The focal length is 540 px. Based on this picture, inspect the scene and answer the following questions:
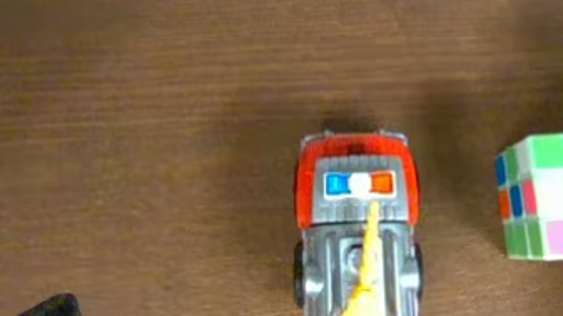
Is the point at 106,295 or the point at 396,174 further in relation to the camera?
the point at 106,295

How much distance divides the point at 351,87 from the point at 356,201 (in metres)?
0.102

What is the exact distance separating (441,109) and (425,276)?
9.4cm

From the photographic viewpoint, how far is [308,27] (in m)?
0.321

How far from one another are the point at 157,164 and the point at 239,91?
0.062 m

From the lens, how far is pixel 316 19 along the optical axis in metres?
0.321

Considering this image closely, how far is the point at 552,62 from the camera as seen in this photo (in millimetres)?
299

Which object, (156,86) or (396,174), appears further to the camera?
(156,86)

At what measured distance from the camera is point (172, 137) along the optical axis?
1.042 feet

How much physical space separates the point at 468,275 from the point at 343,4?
0.564 ft

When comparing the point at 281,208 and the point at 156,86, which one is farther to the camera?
the point at 156,86

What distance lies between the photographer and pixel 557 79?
29.7cm

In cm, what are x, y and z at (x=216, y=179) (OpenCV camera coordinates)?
(-3.5, 1.2, 31.0)

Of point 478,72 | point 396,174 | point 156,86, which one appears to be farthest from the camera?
point 156,86

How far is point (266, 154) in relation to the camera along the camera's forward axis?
0.309m

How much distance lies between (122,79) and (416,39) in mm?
174

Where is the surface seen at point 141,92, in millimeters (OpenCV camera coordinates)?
(-80, -38, 325)

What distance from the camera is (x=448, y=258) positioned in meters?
0.287

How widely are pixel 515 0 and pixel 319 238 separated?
0.645 feet

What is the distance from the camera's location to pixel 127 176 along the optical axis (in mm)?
316

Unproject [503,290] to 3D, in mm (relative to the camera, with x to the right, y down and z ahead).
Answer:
(119, 71, 280)

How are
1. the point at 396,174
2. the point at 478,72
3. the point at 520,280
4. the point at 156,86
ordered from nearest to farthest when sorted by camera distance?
the point at 396,174
the point at 520,280
the point at 478,72
the point at 156,86

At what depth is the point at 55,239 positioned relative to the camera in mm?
314
